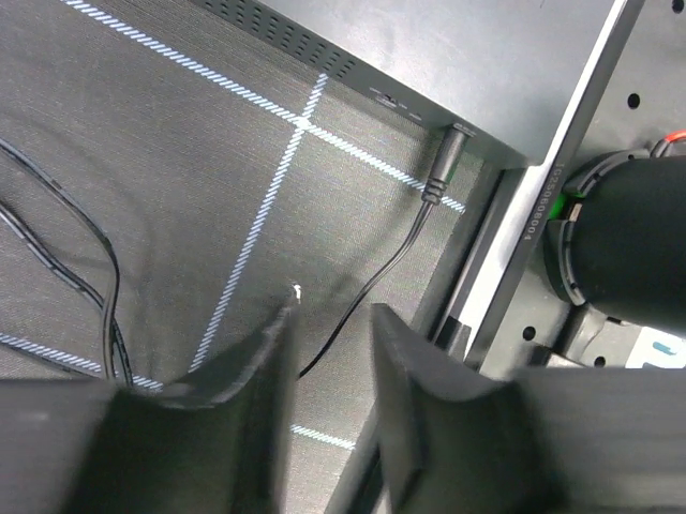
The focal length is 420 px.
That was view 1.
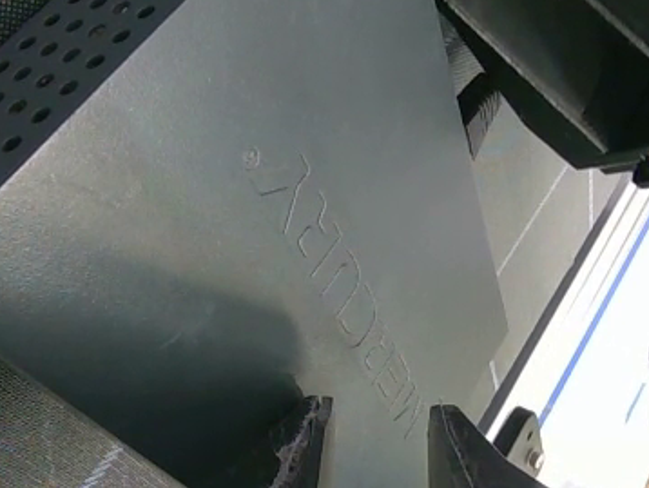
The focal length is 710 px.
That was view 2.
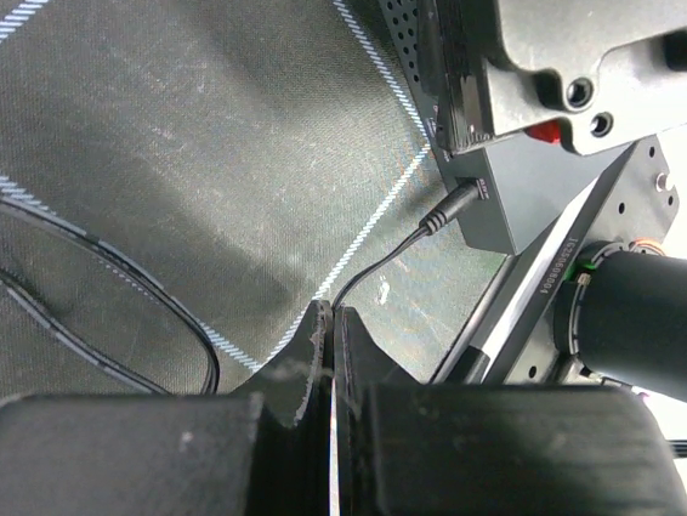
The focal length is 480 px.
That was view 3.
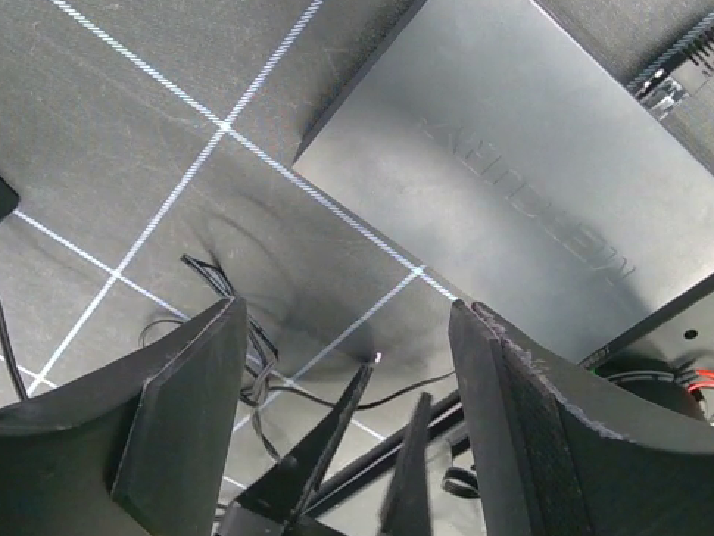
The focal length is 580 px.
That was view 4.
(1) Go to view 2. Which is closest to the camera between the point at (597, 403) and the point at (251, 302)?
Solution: the point at (251, 302)
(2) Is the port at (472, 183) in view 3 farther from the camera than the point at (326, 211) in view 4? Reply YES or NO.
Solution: NO
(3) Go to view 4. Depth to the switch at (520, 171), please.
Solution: 0.211 m
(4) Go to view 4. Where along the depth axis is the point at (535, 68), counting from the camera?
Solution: 0.188 m
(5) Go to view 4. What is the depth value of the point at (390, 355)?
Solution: 0.306 m
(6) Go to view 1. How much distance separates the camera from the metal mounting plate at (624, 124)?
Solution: 0.164 m
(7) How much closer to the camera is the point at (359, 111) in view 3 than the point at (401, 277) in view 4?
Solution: 0.114 m
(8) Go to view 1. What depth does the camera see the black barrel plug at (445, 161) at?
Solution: 0.141 m
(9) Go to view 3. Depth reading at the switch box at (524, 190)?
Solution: 0.179 m
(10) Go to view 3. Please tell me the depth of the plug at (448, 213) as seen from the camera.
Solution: 0.170 m
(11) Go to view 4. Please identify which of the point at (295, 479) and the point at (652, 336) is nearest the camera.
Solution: the point at (295, 479)
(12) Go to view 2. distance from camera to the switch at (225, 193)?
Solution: 0.112 m
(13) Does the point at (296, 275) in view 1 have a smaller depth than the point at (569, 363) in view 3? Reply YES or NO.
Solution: YES
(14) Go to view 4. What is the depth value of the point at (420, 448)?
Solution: 0.274 m
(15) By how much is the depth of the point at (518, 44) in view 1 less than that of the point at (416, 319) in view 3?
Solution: 0.058 m
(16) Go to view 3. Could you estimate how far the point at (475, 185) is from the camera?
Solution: 0.177 m
